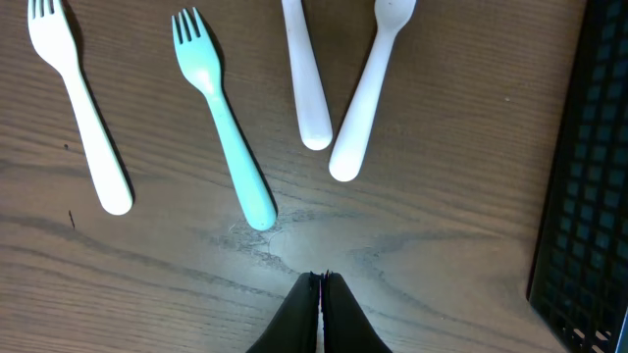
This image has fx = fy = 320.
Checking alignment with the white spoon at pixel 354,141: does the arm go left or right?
right
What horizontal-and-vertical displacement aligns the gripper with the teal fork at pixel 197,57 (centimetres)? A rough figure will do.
8 left, 5 up
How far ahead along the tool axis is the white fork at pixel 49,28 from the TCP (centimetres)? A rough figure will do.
16
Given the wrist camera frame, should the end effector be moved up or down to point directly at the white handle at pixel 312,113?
up
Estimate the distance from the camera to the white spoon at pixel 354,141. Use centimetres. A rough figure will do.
22
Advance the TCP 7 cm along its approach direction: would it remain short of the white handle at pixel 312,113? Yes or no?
yes
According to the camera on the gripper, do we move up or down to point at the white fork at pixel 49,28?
up
